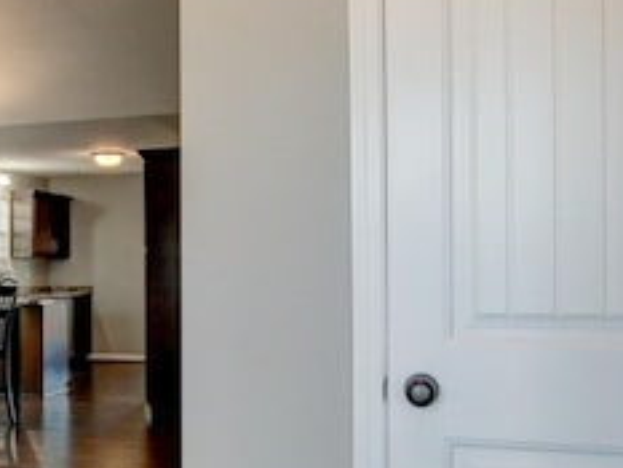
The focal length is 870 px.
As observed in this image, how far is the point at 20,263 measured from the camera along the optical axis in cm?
999

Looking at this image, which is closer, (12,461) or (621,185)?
(621,185)

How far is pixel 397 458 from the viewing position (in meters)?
1.74

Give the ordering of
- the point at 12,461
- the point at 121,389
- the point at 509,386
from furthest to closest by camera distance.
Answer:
the point at 121,389, the point at 12,461, the point at 509,386

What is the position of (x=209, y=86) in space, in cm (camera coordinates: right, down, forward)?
(-22, -30, 183)

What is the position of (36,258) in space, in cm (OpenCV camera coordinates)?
(-334, 28, 1019)

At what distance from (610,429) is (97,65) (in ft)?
17.1

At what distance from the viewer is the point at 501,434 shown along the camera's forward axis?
1.72 m

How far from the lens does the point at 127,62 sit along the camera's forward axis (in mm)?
6192

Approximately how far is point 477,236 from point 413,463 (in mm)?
446

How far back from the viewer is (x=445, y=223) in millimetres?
1755

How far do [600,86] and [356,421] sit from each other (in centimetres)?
74

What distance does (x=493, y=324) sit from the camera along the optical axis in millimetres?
1743

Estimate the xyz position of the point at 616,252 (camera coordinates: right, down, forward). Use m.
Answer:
(0.52, 0.04, 1.72)

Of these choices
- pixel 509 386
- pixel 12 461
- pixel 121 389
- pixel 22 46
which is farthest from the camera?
pixel 121 389

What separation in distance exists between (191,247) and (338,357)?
1.23ft

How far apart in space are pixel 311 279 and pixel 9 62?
16.7 feet

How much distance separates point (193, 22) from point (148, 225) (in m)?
4.93

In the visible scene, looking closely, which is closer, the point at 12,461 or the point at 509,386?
the point at 509,386

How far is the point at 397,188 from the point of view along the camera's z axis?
1.76 metres

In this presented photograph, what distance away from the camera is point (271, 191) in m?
1.81

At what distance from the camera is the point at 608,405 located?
1706mm

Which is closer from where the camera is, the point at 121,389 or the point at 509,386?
the point at 509,386
